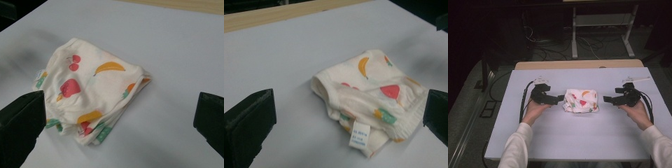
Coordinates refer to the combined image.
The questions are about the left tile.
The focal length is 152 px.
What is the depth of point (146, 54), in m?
0.243
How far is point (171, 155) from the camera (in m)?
0.149
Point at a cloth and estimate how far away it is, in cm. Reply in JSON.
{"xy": [91, 89], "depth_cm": 21.3}
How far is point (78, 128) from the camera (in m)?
0.175
